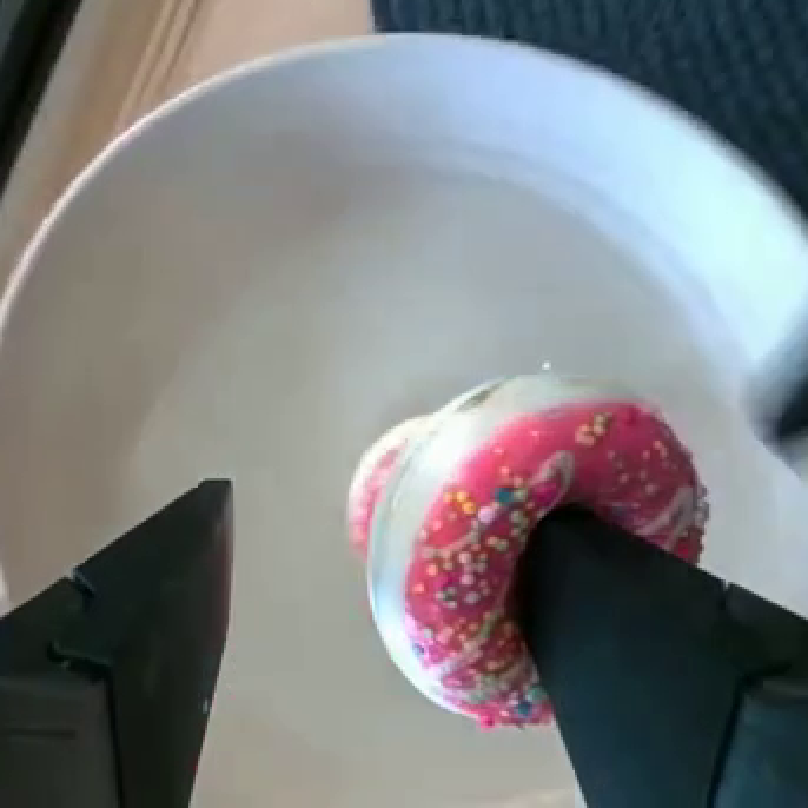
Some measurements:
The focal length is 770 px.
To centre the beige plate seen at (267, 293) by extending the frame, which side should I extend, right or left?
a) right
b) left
b
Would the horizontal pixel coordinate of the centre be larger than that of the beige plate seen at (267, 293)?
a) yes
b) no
a
